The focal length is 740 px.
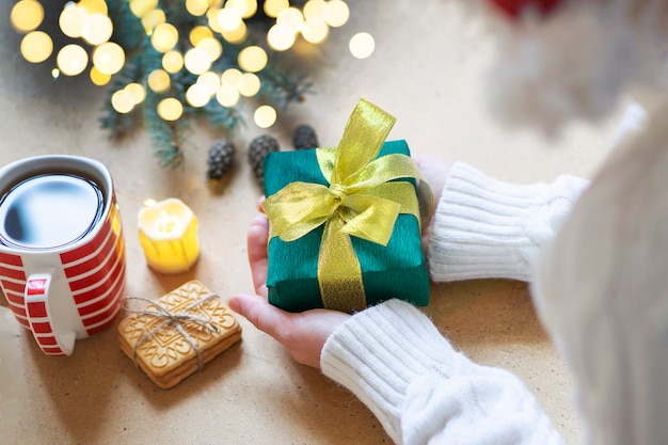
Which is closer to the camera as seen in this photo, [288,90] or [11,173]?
[11,173]

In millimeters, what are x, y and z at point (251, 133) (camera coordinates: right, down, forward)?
(-109, -117, 976)

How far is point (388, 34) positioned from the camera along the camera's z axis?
1.09 meters

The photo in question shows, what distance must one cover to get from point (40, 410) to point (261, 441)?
0.75ft

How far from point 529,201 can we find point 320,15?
0.37 m

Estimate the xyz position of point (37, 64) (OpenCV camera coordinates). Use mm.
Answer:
(-395, -211, 985)

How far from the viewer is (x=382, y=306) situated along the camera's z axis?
2.37 ft

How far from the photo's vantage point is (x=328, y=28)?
1084mm

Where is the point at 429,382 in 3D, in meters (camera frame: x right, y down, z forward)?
(0.09, 0.14, 0.67)

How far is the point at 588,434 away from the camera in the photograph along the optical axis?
0.45 meters

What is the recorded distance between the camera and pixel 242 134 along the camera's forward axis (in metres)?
0.98

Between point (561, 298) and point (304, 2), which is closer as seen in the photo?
point (561, 298)

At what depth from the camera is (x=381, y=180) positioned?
29.2 inches

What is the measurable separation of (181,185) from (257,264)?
18cm

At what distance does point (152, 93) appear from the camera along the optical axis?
918mm

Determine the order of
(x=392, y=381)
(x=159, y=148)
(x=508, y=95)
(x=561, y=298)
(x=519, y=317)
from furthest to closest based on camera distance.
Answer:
(x=159, y=148), (x=519, y=317), (x=392, y=381), (x=561, y=298), (x=508, y=95)

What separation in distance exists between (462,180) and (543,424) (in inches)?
11.8

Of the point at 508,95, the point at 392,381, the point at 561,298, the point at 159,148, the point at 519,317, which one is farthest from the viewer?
the point at 159,148

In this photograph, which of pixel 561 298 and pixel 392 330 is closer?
pixel 561 298

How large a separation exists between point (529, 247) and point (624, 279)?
1.43 ft

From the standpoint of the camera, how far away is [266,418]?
74 cm

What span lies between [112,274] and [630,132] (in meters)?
0.56

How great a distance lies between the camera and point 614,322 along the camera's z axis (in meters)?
0.37
